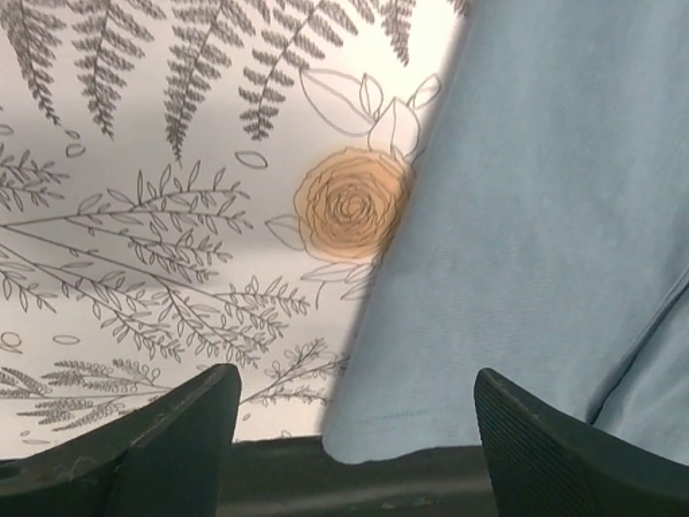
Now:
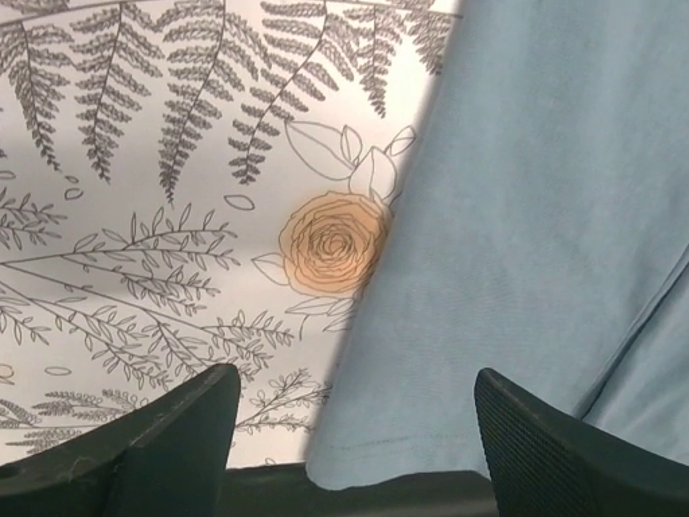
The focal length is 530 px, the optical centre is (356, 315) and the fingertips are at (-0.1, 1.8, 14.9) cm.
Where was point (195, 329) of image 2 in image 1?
[207, 296]
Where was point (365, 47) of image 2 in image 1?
out of view
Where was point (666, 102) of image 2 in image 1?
out of view
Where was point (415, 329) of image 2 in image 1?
[437, 298]
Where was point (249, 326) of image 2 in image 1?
[263, 293]
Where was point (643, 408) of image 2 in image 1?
[676, 382]
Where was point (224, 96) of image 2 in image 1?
[233, 41]
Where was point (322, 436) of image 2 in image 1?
[339, 409]
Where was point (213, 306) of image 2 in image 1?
[225, 272]
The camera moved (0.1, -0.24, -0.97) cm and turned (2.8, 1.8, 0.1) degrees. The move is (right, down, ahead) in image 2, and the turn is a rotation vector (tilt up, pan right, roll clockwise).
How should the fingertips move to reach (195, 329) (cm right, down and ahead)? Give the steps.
Match in image 1: (207, 296)
Lens distortion: small
Without the rotation = (207, 296) rotated by (-2.8, -1.8, -0.1) degrees = (189, 322)
Parallax in y = 322 - 329 = -7 px, too small to triangulate
Depth by eye ≈ 18.6 cm
Right of the camera = (x - centre x) × depth / focal length = (195 - 356) × 18.6 / 530 = -5.7 cm
Down from the camera = (y - centre y) × depth / focal length = (329 - 315) × 18.6 / 530 = 0.5 cm
From the fingertips = (right, down, depth) - fingertips = (-5.7, 0.5, 18.6) - (-0.1, 1.8, 14.9) = (-5.6, -1.3, 3.7) cm
If I closed now, would that point be between the fingertips? no
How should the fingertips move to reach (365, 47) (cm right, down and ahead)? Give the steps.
Match in image 1: out of view, so can't triangulate
Depth by eye ≈ 14.2 cm
Right of the camera = (x - centre x) × depth / focal length = (365 - 356) × 14.2 / 530 = 0.2 cm
Down from the camera = (y - centre y) × depth / focal length = (47 - 315) × 14.2 / 530 = -7.2 cm
From the fingertips = (right, down, depth) - fingertips = (0.2, -7.2, 14.2) - (-0.1, 1.8, 14.9) = (0.3, -9.0, -0.7) cm
If I closed now, would that point be between the fingertips? no
